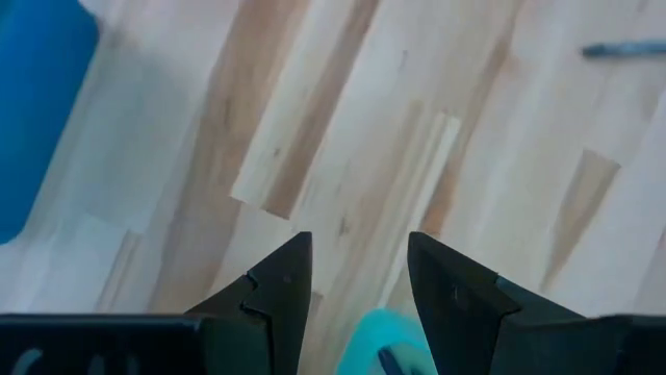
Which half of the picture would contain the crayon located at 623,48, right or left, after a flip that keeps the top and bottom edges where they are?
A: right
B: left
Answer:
B
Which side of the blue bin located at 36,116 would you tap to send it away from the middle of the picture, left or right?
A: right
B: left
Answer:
A
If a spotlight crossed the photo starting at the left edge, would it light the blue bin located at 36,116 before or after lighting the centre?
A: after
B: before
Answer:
B
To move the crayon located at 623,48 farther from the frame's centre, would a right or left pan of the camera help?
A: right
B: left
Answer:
B
